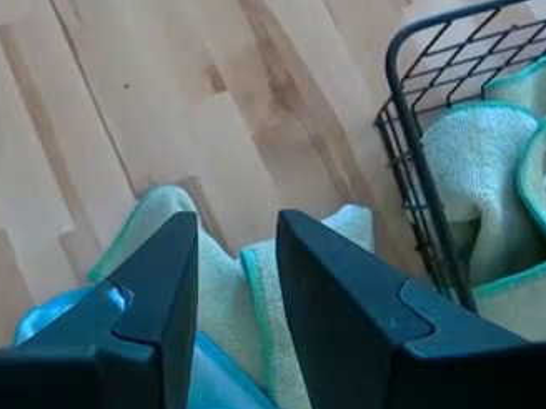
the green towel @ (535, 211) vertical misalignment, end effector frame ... 76 millimeters down
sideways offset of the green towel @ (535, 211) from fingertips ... 168 millimeters to the right
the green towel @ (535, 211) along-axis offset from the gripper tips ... 160 millimeters
